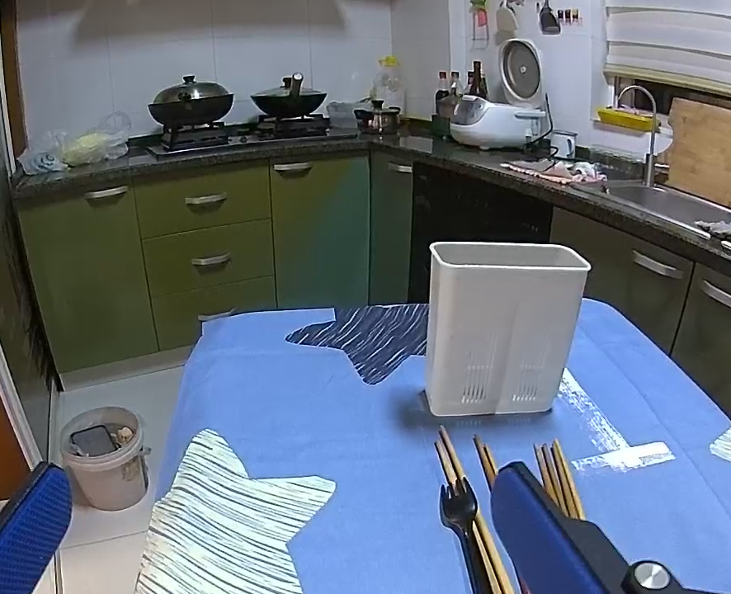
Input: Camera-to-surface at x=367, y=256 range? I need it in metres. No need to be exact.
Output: 2.1
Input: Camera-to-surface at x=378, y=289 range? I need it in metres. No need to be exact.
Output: 2.0
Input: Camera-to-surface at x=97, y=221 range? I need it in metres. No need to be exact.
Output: 1.5
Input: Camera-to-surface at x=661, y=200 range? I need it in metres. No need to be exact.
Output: 1.1
